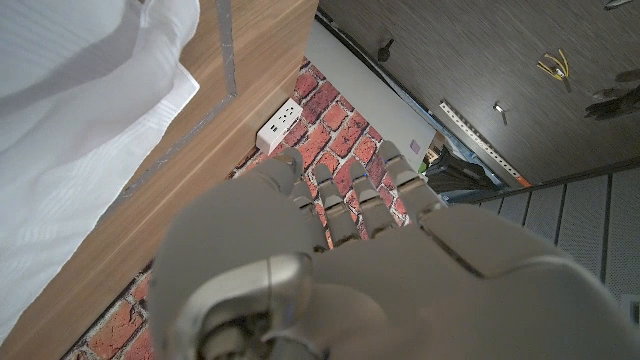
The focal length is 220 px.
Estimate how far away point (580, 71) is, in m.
1.105
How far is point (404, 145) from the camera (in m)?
1.667
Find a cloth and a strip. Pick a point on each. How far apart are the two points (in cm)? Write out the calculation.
Cloth: at (70, 120), depth ≈ 16.5 cm
Strip: at (281, 120), depth ≈ 59.0 cm
Difference in the image plane ≈ 14.7 cm
Depth difference = 59.0 − 16.5 = 42.5 cm
Straight-line distance = √(difference in the image plane² + depth difference²) = √(14.7² + 42.5²) = 45.0 cm
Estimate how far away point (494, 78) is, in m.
1.331
